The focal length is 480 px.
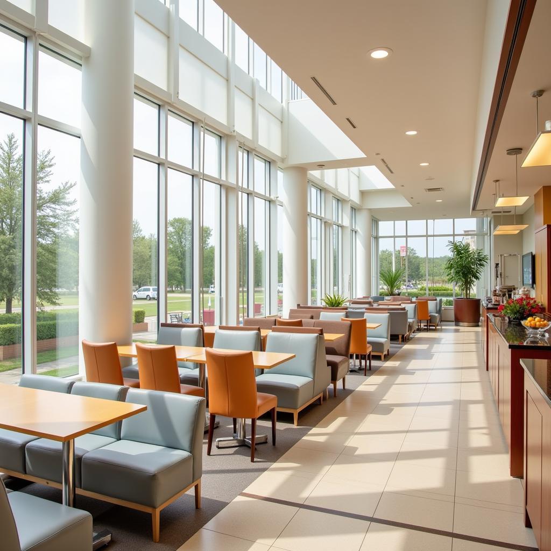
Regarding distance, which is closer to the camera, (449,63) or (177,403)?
(177,403)

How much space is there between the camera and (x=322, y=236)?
13977 mm

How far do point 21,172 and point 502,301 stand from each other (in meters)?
7.40

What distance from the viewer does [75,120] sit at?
575 cm

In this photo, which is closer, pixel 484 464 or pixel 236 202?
pixel 484 464

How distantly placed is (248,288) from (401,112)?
451 centimetres

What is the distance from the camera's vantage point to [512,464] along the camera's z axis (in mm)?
3781

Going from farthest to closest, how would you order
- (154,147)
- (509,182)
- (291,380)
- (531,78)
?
(509,182)
(154,147)
(291,380)
(531,78)

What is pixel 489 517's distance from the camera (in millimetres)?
3152

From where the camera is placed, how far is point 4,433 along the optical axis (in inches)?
138

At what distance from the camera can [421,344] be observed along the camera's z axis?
1156cm

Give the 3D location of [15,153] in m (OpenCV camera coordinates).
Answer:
(-2.69, -1.27, 5.03)

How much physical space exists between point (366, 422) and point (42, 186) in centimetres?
439

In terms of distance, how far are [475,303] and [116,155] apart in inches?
529

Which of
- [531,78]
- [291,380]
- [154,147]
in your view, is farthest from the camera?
[154,147]

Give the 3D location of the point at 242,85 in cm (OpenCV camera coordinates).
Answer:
(-63, -360, 920)

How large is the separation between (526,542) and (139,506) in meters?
2.30

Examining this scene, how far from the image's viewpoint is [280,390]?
5.21 metres

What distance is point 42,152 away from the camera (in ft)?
17.6

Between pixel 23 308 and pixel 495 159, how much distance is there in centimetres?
628

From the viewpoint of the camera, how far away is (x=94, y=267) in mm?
5547

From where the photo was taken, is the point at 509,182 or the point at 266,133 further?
the point at 266,133

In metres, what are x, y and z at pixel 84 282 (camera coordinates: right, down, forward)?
(-2.19, 0.08, 5.56)
